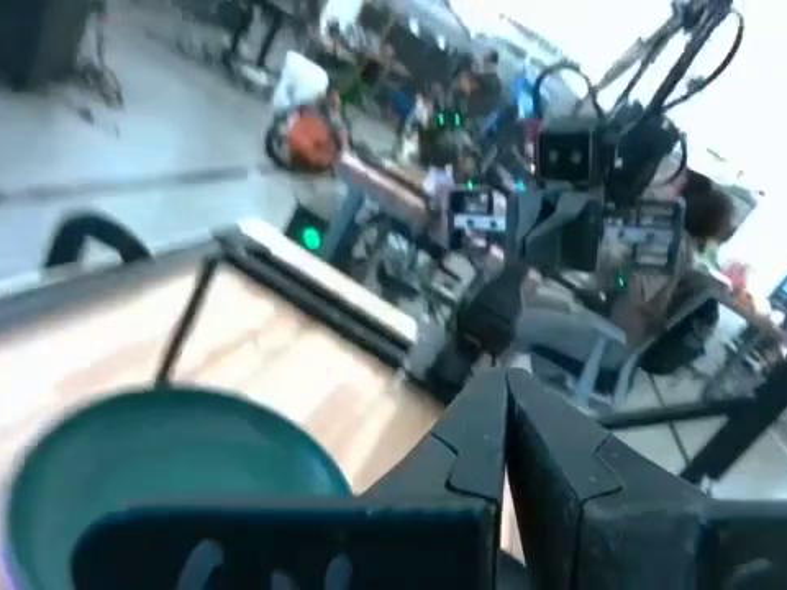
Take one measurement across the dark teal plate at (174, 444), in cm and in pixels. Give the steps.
Physical size ~ 17.6 cm
Edge pixels: (7, 521), (292, 424)
Size in the image = sqrt((292 - 7)**2 + (521 - 424)**2) = 301 px
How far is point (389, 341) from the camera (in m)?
0.76
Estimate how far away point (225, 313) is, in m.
0.64
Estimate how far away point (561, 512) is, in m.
0.07
